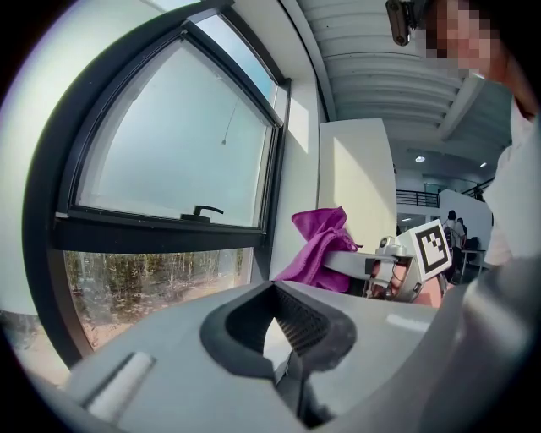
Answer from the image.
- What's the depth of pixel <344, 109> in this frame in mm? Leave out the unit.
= 1343
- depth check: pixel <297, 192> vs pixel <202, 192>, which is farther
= pixel <297, 192>
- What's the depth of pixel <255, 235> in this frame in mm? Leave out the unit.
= 719
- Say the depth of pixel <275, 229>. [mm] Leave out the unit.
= 802
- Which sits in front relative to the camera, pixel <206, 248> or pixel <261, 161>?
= pixel <206, 248>
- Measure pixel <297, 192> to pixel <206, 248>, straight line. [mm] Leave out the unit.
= 578
